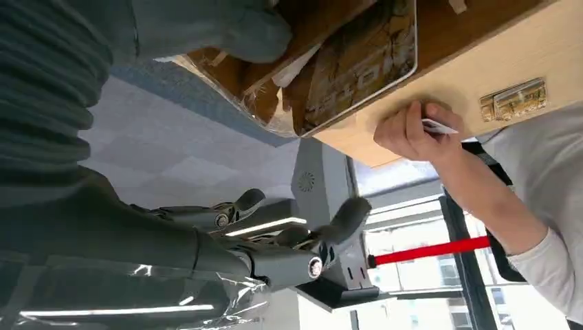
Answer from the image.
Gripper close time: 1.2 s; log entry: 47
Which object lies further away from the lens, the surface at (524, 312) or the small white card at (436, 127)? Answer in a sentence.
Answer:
It would be the surface at (524, 312).
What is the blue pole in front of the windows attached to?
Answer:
The pole in front of the windows is red, not blue.
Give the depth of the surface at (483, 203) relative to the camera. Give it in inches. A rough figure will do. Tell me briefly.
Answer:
19 inches, roughly.
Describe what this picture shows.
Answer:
In a seemingly upside-down view of a room with windows, dark robotic arms and hands are near a wooden piece of furniture with a brass-coloured hinge, while a person's hand holds a small white item beside it.
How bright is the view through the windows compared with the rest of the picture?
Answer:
Much brighter, partly washed out
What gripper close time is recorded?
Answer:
1.2 s
